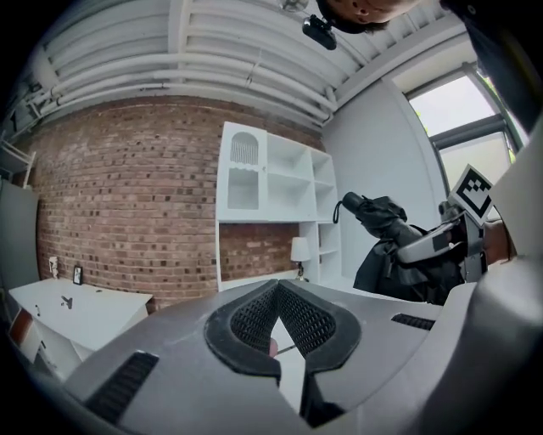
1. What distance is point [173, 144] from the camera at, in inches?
31.9 inches, roughly.
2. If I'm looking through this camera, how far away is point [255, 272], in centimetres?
101.3 centimetres.
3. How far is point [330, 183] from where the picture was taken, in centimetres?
About 108.7 centimetres.
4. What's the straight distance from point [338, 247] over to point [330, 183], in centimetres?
The distance is about 57.5 centimetres.
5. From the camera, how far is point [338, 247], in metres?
1.061 metres.
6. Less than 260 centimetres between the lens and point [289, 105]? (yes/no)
Yes.
